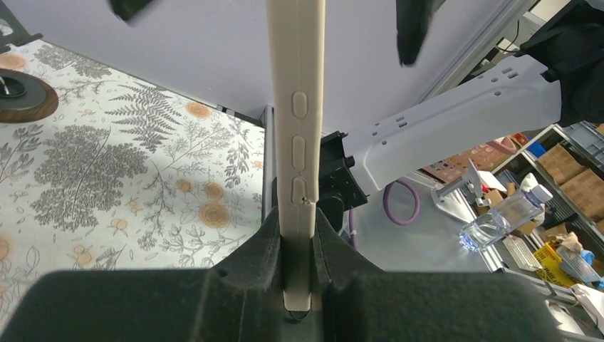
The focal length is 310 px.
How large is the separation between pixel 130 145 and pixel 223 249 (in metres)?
0.185

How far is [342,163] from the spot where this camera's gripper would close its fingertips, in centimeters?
17.2

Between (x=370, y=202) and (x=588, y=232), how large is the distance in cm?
341.3

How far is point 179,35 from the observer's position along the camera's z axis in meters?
0.532

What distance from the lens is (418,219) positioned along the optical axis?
0.634 meters

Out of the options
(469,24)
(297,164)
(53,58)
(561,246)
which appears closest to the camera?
(297,164)

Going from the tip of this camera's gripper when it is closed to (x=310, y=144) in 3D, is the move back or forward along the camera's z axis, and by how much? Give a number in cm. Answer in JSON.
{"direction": "back", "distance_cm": 6.2}

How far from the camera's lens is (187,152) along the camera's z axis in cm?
43.7

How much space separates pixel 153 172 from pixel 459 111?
0.357 metres

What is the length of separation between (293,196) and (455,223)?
0.713 metres

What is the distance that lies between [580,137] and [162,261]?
4096 mm

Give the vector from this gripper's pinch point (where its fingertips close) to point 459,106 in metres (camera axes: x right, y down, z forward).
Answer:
(0.152, -0.084, 0.144)

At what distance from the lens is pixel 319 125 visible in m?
0.084

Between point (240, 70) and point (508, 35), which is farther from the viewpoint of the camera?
point (508, 35)

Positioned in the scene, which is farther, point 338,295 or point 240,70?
point 240,70

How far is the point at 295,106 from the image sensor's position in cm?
8.0

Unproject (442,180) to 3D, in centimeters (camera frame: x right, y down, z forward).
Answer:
(37.2, 1.7, 81.6)

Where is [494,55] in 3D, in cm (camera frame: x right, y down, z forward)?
(44.0, -27.4, 69.7)

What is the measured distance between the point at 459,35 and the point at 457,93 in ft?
1.167

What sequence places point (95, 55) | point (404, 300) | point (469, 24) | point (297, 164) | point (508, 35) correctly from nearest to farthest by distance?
point (404, 300) < point (297, 164) < point (95, 55) < point (469, 24) < point (508, 35)

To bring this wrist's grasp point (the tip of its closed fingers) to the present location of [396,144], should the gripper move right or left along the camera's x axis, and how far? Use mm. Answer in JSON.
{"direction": "right", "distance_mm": 96}

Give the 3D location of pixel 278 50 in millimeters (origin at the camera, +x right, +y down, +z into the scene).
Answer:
(-6, -29, 72)

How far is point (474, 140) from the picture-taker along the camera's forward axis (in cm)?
30.3

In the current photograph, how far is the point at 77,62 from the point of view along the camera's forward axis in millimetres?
450

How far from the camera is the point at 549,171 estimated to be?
3224 mm

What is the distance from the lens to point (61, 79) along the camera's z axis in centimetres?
41.3
